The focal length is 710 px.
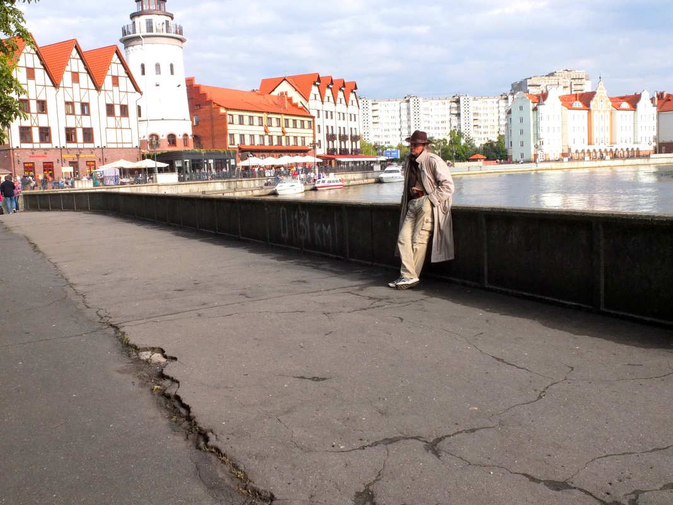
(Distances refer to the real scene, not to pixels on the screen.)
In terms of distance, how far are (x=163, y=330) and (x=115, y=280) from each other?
3732 millimetres

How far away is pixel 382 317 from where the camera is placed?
705cm

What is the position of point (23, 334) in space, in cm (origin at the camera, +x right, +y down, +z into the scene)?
(-309, 81, 697)

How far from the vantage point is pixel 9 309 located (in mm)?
8297

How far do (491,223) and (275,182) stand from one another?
67260mm

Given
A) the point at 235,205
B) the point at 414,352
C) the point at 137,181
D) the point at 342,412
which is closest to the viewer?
the point at 342,412

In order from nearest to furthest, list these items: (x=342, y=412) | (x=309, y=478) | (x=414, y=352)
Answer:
(x=309, y=478)
(x=342, y=412)
(x=414, y=352)

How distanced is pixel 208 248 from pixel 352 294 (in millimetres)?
6508

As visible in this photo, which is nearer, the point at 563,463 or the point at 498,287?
the point at 563,463

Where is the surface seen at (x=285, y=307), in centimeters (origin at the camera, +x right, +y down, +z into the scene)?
(-56, 61, 774)

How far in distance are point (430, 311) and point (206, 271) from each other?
15.5ft

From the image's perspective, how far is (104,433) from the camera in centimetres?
418

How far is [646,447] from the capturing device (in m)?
3.76

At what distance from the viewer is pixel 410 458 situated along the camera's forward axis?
3.71 m

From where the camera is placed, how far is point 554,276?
733 centimetres

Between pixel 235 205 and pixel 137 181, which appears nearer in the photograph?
pixel 235 205

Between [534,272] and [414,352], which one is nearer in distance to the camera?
[414,352]

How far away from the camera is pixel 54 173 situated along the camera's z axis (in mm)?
66875

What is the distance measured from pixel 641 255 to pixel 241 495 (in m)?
4.62

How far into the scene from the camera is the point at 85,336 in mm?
6812

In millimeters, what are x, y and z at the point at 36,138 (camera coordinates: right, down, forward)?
(-27880, -10590, 65562)

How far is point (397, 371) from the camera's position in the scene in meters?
5.25

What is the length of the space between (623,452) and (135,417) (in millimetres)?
2877
